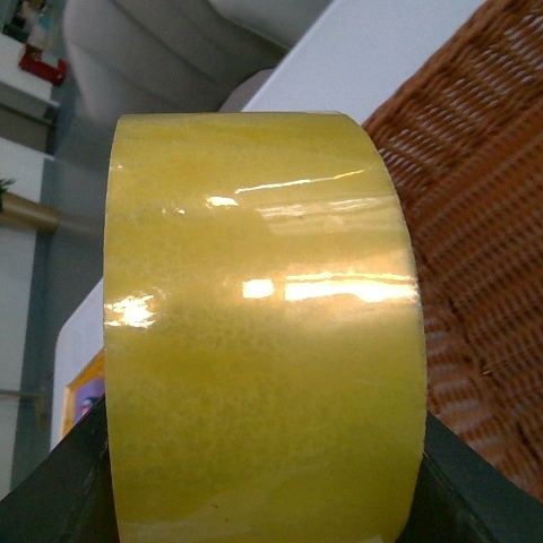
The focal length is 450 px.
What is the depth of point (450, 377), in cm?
26.3
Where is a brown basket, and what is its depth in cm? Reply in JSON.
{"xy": [506, 225], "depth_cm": 27.6}
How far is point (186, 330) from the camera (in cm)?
6.4
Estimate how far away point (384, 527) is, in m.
0.073
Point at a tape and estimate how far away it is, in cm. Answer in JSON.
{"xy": [256, 306], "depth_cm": 6.6}
